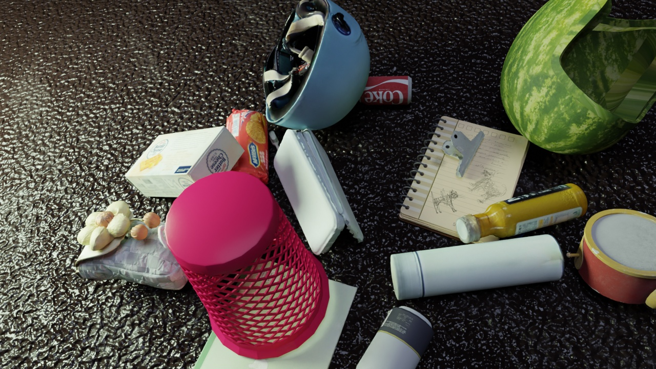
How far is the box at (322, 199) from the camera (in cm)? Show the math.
Edge pixels: (272, 131), (325, 252)
Actual span ≈ 21.4 cm
Apparent span = √((325 - 272)² + (252 - 131)²) = 132 px
Focal length ≈ 470 px
Distance from the camera = focal length · actual span / apparent span = 470 · 21.4 / 132 = 76.2 cm
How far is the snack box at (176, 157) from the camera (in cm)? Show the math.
Edge pixels: (131, 183), (231, 133)
Actual span ≈ 18.8 cm
Apparent span = √((231 - 131)² + (183 - 133)²) = 112 px
Distance from the camera = focal length · actual span / apparent span = 470 · 18.8 / 112 = 78.9 cm
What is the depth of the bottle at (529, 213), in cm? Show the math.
Edge pixels: (457, 232), (586, 196)
Actual span ≈ 19.8 cm
Apparent span = √((586 - 457)² + (232 - 196)²) = 134 px
Distance from the camera = focal length · actual span / apparent span = 470 · 19.8 / 134 = 69.4 cm
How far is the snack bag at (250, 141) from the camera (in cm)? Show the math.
Edge pixels: (234, 109), (265, 183)
Actual span ≈ 14.4 cm
Apparent span = √((265 - 234)² + (183 - 109)²) = 80 px
Distance from the camera = focal length · actual span / apparent span = 470 · 14.4 / 80 = 84.6 cm
